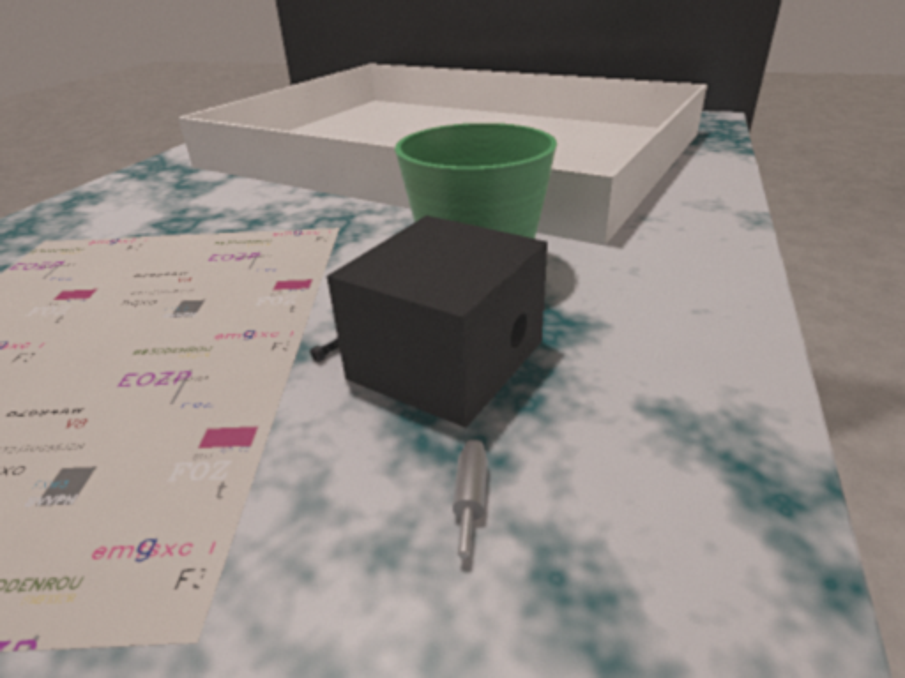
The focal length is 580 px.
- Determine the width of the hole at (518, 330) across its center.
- 0.016 metres
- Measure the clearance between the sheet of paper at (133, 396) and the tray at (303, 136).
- 0.052 metres
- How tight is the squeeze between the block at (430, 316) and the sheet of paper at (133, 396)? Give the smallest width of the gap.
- 0.027 metres
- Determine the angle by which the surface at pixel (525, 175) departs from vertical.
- 10°
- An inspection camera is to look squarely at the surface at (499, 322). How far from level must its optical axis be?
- 0°
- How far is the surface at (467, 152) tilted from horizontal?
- 80°
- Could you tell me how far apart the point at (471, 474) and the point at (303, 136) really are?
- 0.350 metres
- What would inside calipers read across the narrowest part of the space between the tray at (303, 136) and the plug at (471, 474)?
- 0.202 metres
